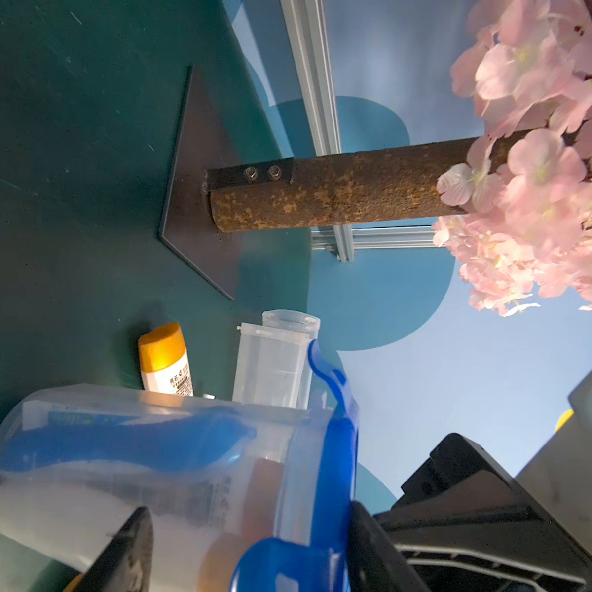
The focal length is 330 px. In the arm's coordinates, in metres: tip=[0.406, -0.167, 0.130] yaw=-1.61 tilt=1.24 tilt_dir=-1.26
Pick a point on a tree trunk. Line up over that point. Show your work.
Tree trunk: pixel (378, 186)
Where the gripper would land: (219, 504)
Gap right in the image ≈ 0.186 m
Gap up in the image ≈ 0.121 m
Image right, in the arm's axes = (cos(yaw), sin(yaw)) = (cos(-1.61), sin(-1.61)) = (-0.039, -0.999)
Image up, in the arm's axes = (-sin(yaw), cos(yaw)) = (0.999, -0.039)
Move = gap right * image right + gap up * image up = 0.186 * (-0.039, -0.999) + 0.121 * (0.999, -0.039) = (0.114, -0.191) m
New position = tip + move = (0.406, -0.167) + (0.114, -0.191) = (0.520, -0.358) m
Length of the move = sqrt(0.114^2 + (-0.191)^2) = 0.222 m
Lined up before the move (within 0.02 m)? 0.222 >= 0.02, so no
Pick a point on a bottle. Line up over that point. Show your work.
Bottle: pixel (161, 346)
Where the gripper would land: (219, 504)
Gap right in the image ≈ 0.096 m, ignoring height (the point only appears left of the landing spot because of the viewpoint)
Gap up in the image ≈ 0.020 m
Image right, in the arm's axes = (cos(yaw), sin(yaw)) = (cos(-1.61), sin(-1.61)) = (-0.039, -0.999)
Image up, in the arm's axes = (-sin(yaw), cos(yaw)) = (0.999, -0.039)
Move = gap right * image right + gap up * image up = 0.096 * (-0.039, -0.999) + 0.020 * (0.999, -0.039) = (0.016, -0.097) m
New position = tip + move = (0.406, -0.167) + (0.016, -0.097) = (0.422, -0.264) m
Length of the move = sqrt(0.016^2 + (-0.097)^2) = 0.098 m
Lined up before the move (within 0.02 m)? 0.098 >= 0.02, so no
